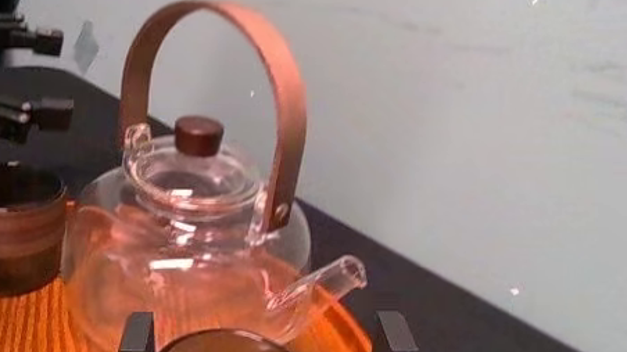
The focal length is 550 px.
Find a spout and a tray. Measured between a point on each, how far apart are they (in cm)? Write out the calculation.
Spout: pixel (293, 308), depth ≈ 27.1 cm
Tray: pixel (10, 344), depth ≈ 29.4 cm
Gap across the image ≈ 15.3 cm
Depth gap = 29.4 − 27.1 = 2.3 cm
Distance = √(gap across the image² + depth gap²) = √(15.3² + 2.3²) = 15.5 cm
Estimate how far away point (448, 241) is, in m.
0.430
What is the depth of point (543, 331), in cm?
37.1
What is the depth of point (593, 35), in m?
0.338
